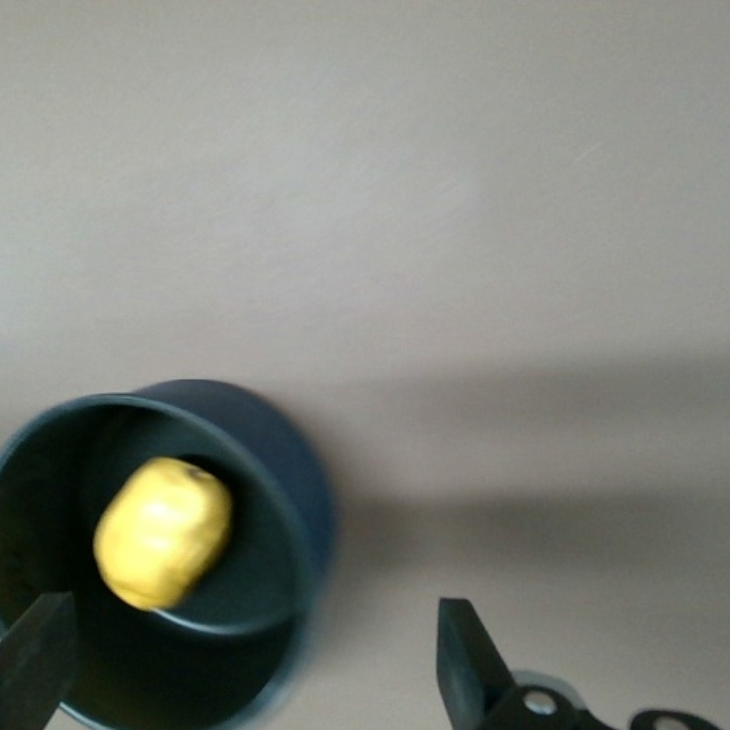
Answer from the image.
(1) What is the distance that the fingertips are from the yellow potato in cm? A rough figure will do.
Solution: 16
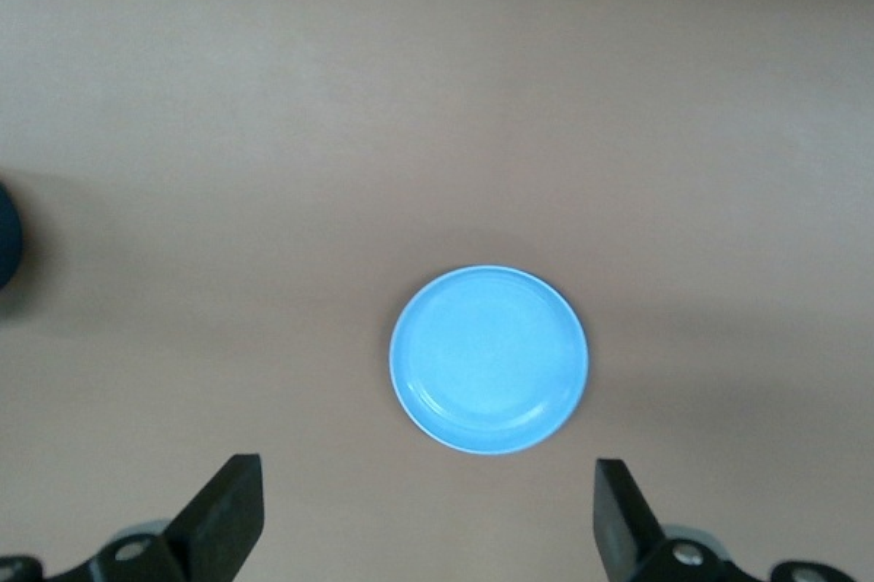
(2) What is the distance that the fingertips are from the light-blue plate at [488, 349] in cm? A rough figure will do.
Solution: 42
